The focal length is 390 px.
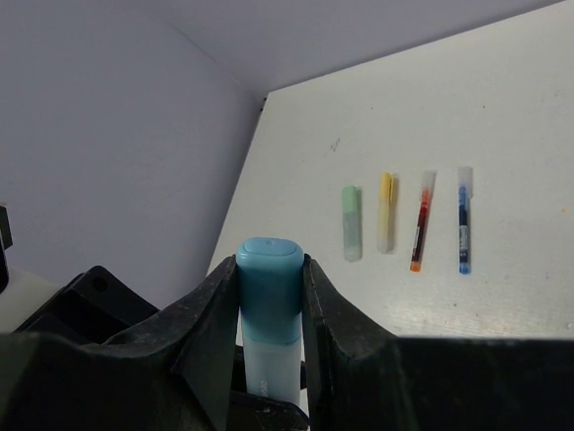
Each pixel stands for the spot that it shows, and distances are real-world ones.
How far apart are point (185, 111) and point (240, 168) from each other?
0.181m

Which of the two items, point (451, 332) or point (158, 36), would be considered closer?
point (451, 332)

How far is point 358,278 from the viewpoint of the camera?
0.551 m

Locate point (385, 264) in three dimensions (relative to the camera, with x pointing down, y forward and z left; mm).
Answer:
(67, 530, -135)

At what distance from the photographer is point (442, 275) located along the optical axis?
47.3 centimetres

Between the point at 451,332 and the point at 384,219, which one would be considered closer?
the point at 451,332

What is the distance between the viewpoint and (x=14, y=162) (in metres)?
0.604

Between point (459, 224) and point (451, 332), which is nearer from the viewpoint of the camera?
point (451, 332)

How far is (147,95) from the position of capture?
2.502 ft

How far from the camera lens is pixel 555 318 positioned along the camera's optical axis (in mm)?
381

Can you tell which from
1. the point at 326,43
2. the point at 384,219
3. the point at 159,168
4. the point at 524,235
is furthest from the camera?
the point at 159,168

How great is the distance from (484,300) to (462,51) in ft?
1.224

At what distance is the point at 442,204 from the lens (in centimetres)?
50.9

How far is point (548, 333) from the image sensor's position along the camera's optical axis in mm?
380

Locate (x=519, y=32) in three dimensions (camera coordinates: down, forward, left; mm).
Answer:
(-250, 531, -317)

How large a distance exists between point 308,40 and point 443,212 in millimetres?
415

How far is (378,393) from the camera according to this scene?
38mm

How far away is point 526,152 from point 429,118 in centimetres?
15.3

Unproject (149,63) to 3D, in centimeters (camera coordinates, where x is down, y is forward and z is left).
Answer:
(-30.0, 76.7, 27.1)

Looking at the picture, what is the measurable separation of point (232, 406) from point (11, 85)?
2.185ft

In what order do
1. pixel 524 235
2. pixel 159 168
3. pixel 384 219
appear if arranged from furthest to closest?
1. pixel 159 168
2. pixel 384 219
3. pixel 524 235

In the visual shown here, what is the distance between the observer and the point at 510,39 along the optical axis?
1.760ft

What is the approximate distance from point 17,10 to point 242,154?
0.484 meters
